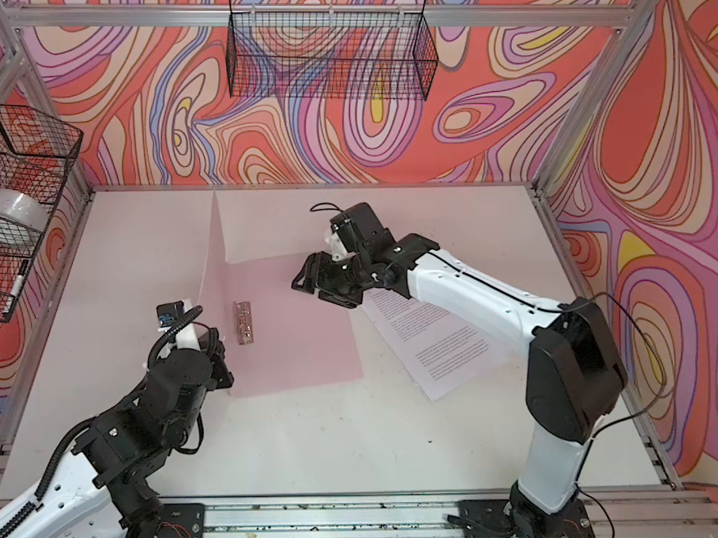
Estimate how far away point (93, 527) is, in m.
0.604
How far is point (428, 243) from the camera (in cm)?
65.2
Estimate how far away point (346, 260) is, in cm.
76.6
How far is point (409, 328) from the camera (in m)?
0.978
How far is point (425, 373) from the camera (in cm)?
91.4
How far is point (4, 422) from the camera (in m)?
0.903
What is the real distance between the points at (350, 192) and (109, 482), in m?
0.916
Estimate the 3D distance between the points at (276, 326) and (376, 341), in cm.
20.4
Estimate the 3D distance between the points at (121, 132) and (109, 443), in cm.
80.2
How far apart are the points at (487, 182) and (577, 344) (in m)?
0.827
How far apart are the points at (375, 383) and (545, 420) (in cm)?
40.7
